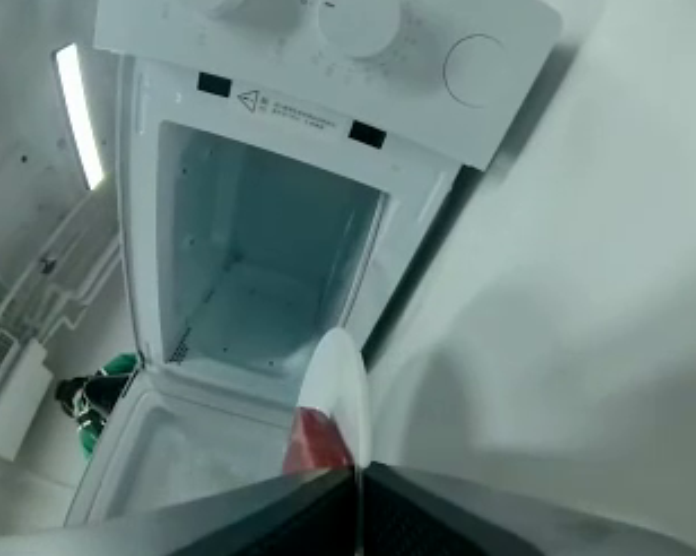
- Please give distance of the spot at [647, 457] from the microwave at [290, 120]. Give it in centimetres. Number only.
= 23.7
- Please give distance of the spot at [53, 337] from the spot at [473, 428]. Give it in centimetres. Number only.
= 395.2
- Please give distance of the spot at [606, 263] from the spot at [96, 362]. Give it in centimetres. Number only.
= 371.4
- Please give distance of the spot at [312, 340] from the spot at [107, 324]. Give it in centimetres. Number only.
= 344.1
